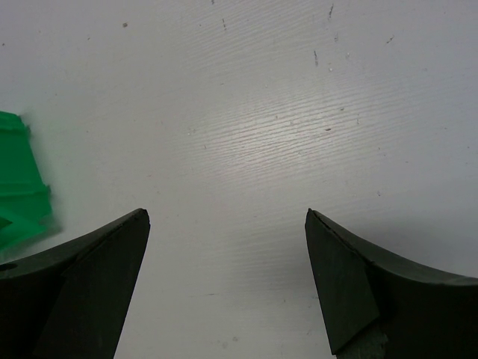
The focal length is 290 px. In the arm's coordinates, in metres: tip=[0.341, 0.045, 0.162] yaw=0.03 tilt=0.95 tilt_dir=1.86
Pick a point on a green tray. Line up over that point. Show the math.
Green tray: pixel (19, 187)
Where the gripper would land: (283, 203)
Gap right in the picture ~ -0.313 m
Gap up in the picture ~ 0.014 m
Picture right, in the arm's axes = (cos(yaw), sin(yaw)) = (cos(0.03), sin(0.03)) = (1.000, 0.030)
Picture up, in the arm's axes = (-sin(yaw), cos(yaw)) = (-0.030, 1.000)
Move = gap right * picture right + gap up * picture up = -0.313 * (1.000, 0.030) + 0.014 * (-0.030, 1.000) = (-0.313, 0.005) m
Target = tip + move = (0.341, 0.045) + (-0.313, 0.005) = (0.028, 0.050) m
Distance to move = sqrt((-0.313)**2 + 0.005**2) = 0.313 m
Lined up before the move (within 0.02 m)? 0.313 >= 0.02, so no
